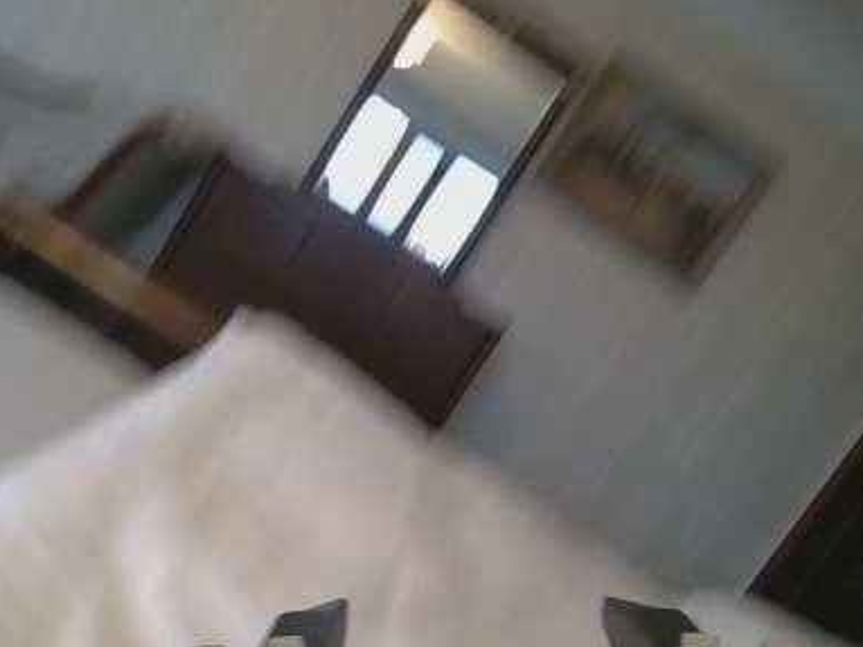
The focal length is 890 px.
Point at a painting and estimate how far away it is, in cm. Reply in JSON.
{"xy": [641, 163], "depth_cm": 349.5}
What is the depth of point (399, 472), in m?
1.180
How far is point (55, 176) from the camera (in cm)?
279.2
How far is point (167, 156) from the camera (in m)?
2.918
